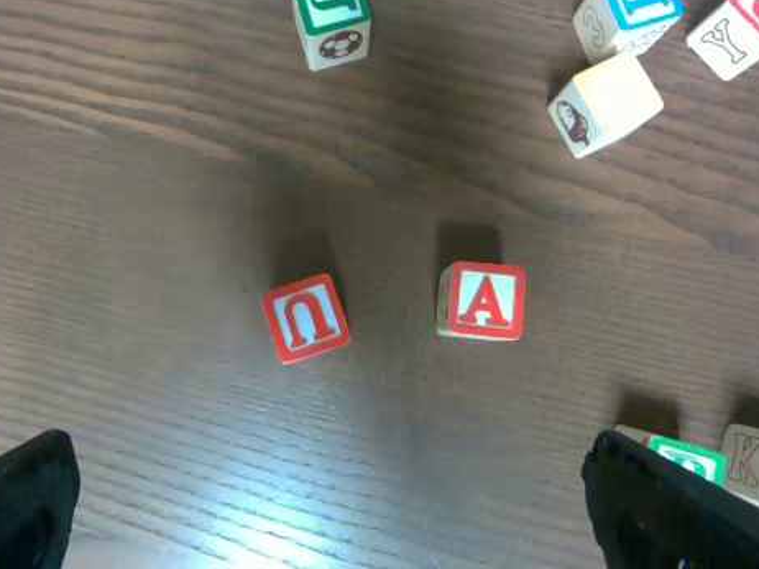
Query: The blue-lettered cube located at x=630, y=9: lateral and vertical shift needed to align the TCP?
Result: 134 millimeters to the right and 74 millimeters up
Query: What's the forward offset of the blue-lettered cube located at x=630, y=9 from the fingertips along the tool axis?
Result: 190 millimeters
